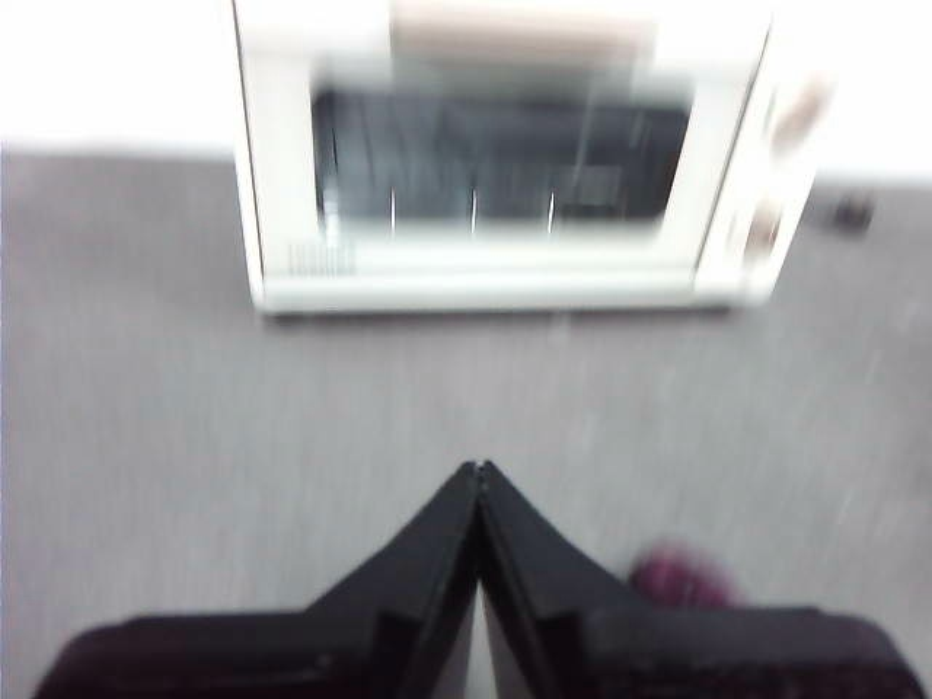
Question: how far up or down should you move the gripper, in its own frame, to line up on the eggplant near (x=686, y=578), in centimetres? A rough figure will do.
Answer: Down: 13cm

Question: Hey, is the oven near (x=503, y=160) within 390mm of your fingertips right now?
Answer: Yes

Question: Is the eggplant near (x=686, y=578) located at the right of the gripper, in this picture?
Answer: Yes

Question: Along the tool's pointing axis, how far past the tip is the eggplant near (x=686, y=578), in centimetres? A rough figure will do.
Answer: 14cm

